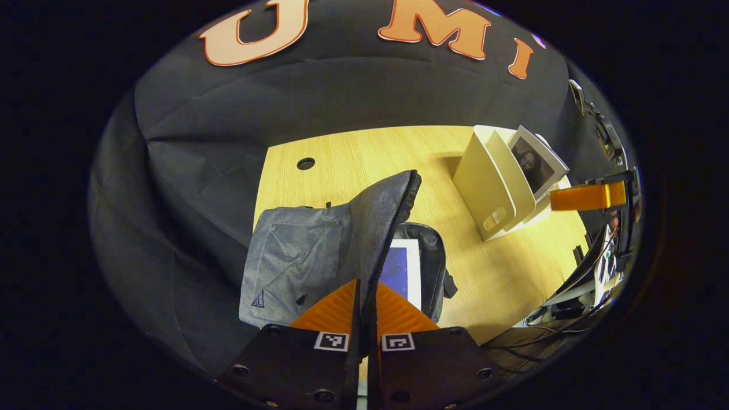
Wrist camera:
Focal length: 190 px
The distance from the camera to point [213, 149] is 43 cm.
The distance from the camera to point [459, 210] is 43 cm.
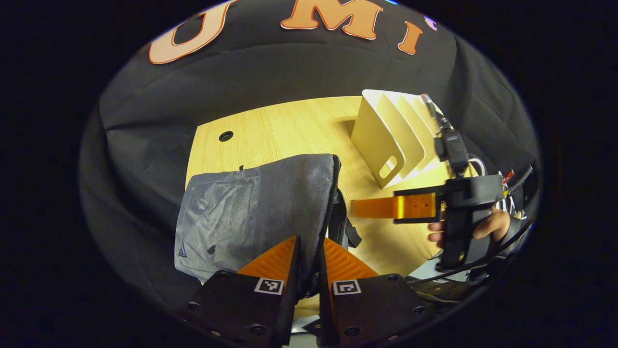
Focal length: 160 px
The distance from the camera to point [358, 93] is 59 cm.
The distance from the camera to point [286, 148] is 43 cm.
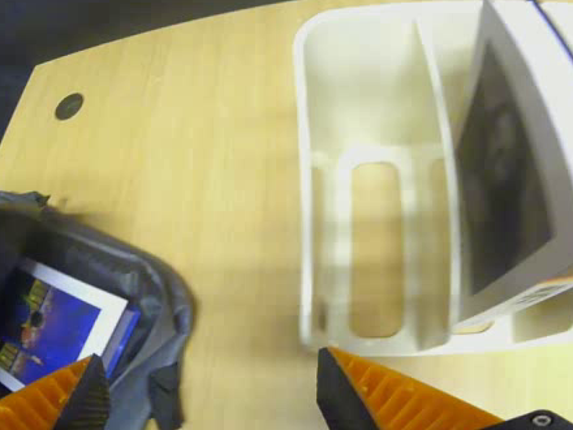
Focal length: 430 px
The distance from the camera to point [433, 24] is 25 cm.
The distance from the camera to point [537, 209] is 16 cm.
